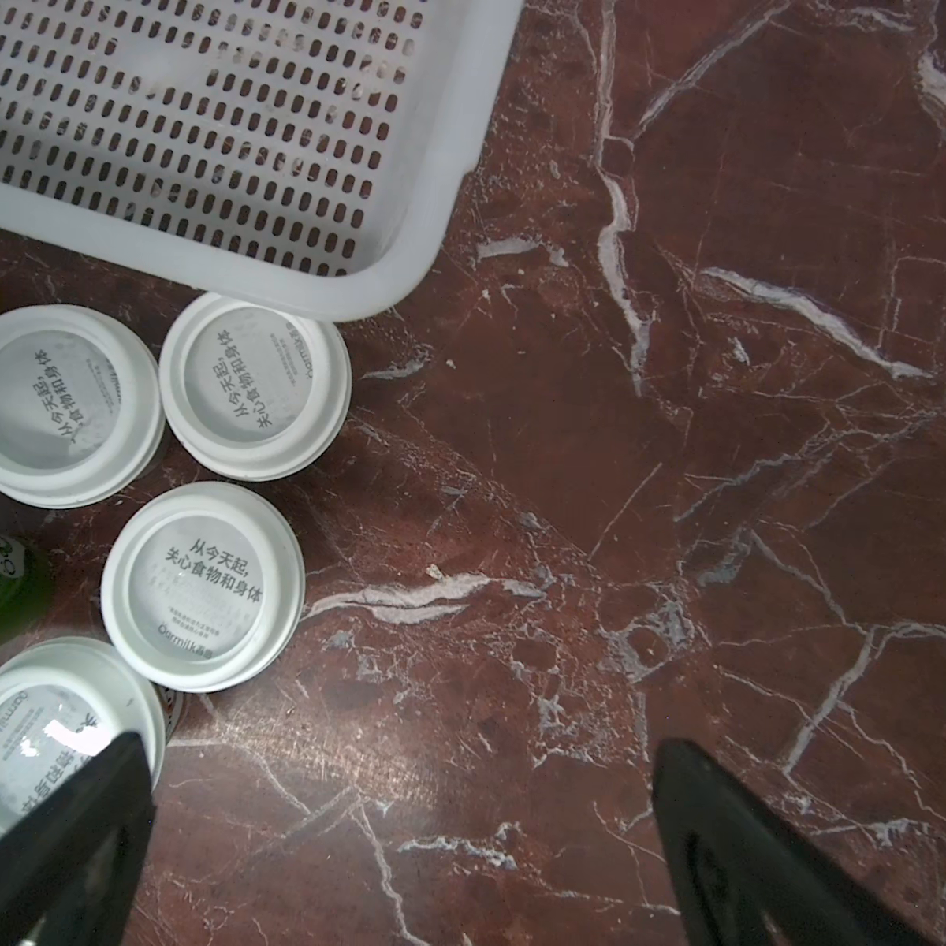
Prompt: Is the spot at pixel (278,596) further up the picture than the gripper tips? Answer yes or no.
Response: Yes.

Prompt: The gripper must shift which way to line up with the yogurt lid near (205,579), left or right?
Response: Left.

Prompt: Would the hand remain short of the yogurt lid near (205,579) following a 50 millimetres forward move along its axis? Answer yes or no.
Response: Yes.

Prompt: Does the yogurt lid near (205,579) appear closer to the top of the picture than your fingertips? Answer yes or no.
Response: Yes.

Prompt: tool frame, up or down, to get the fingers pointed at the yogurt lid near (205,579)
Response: Down.

